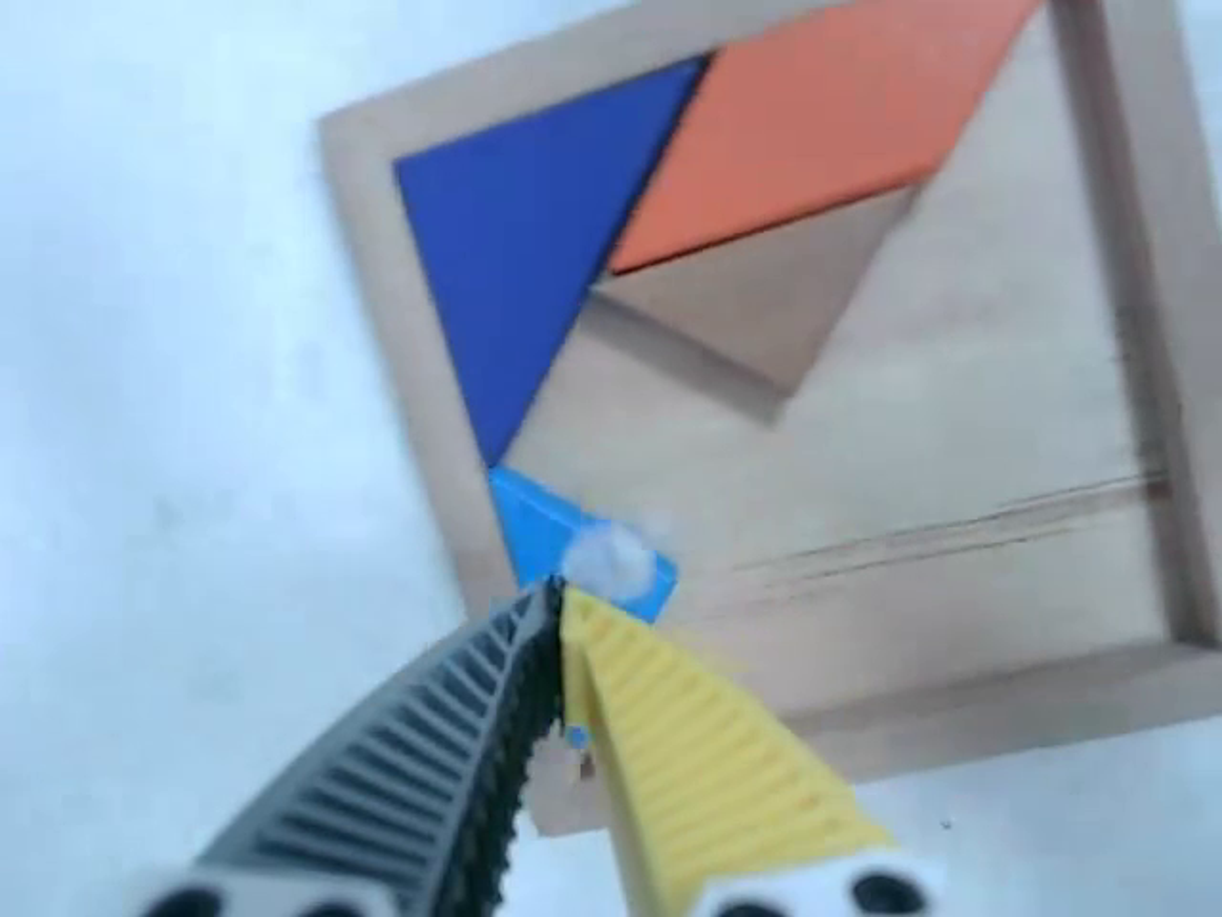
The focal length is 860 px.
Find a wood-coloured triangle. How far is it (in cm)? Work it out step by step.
Pixel: (757, 316)
Endpoints: (754, 233), (801, 383)
Apparent size = √((801 - 754)² + (383 - 233)²) = 157 px
Actual size ≈ 2.3 cm
Distance from the camera = focal length × actual size / apparent size = 860 × 2.3 / 157 = 12.6 cm
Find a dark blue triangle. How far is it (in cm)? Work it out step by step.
Pixel: (514, 247)
Endpoints: (403, 158), (604, 265)
Apparent size = √((604 - 403)² + (265 - 158)²) = 228 px
Actual size ≈ 3.4 cm
Distance from the camera = focal length × actual size / apparent size = 860 × 3.4 / 228 = 12.8 cm
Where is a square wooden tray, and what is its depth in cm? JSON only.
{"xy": [1116, 247], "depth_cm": 12.5}
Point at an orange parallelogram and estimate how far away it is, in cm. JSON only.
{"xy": [821, 117], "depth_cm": 12.1}
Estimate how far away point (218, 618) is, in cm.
15.4
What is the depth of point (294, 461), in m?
0.148
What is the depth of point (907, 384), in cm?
13.2
